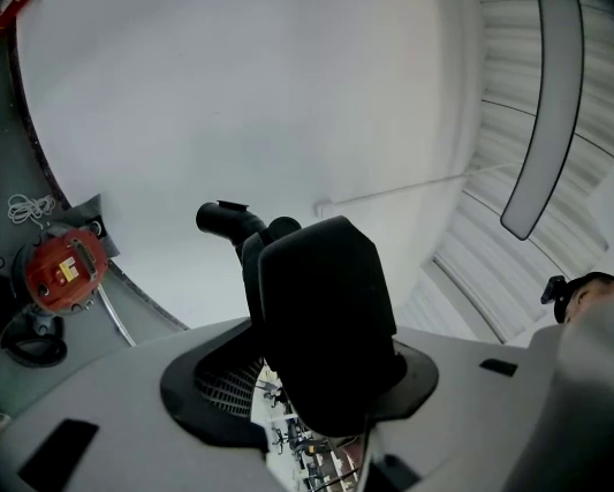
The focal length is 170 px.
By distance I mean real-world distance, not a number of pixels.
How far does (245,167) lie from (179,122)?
0.986 feet

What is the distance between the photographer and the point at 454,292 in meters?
1.39

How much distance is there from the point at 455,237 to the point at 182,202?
1973mm

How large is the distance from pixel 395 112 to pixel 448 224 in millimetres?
1171

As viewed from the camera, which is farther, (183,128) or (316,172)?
(316,172)

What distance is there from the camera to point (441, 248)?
147.1 cm

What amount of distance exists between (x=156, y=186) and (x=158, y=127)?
232 millimetres

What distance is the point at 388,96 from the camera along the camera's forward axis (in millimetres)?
551

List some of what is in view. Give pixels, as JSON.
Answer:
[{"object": "nozzle", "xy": [227, 220]}]

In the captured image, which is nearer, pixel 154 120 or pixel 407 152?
pixel 154 120

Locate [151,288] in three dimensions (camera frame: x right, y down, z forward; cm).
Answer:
(-96.0, 28.8, 85.9)

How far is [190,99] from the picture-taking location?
39.7cm

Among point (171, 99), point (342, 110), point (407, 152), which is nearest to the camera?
point (171, 99)

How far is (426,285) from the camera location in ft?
5.33

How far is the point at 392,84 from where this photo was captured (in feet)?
1.70

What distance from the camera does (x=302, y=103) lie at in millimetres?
512

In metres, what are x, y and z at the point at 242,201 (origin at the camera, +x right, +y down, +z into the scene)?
(-0.277, -0.191, 0.702)

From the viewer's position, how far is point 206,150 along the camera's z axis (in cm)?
52.8
